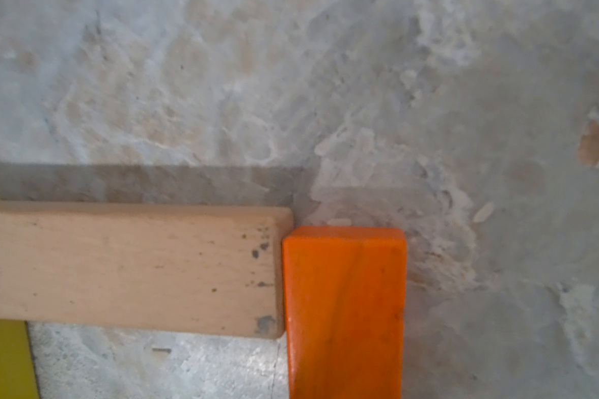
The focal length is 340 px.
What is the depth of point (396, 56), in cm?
8.4
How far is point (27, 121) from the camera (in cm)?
10.2
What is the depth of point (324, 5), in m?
0.083
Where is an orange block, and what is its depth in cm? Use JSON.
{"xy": [342, 265], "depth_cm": 7.7}
